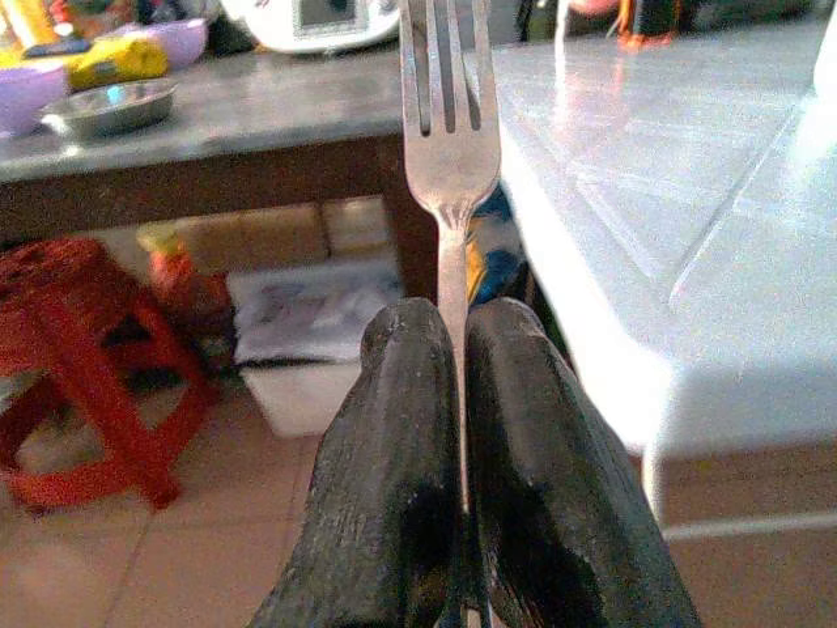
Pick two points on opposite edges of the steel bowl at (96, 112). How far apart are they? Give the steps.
True span ≈ 14.4 cm
Endpoints: (44, 123), (172, 97)
Span in the image = √((172 − 44)² + (123 − 97)²) = 131 px
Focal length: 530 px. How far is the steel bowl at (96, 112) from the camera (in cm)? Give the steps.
Depth = focal length × true span / span in the image = 530 × 14.4 / 131 = 58.3 cm
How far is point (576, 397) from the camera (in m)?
0.069
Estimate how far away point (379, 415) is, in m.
0.065
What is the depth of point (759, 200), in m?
0.285
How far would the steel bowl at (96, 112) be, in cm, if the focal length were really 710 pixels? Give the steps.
Depth = focal length × true span / span in the image = 710 × 14.4 / 131 = 78.0 cm
